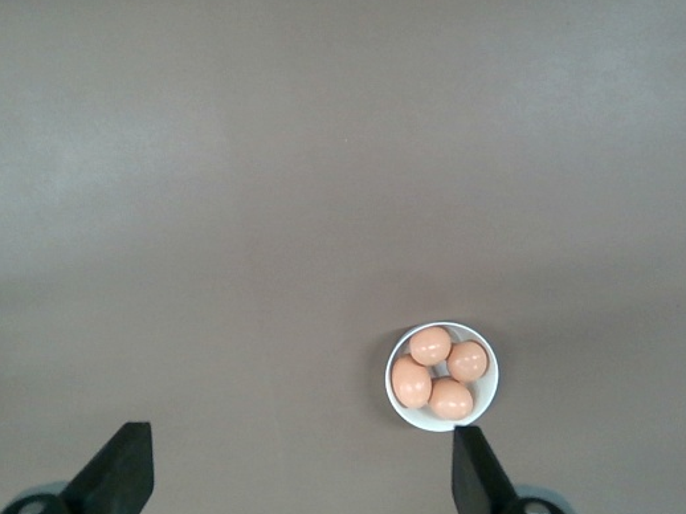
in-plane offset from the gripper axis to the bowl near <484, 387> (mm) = right: 168; down: 132
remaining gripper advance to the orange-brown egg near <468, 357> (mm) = 362
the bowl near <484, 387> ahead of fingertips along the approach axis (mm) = 370
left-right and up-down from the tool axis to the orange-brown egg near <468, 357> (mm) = right: 147; down: 95
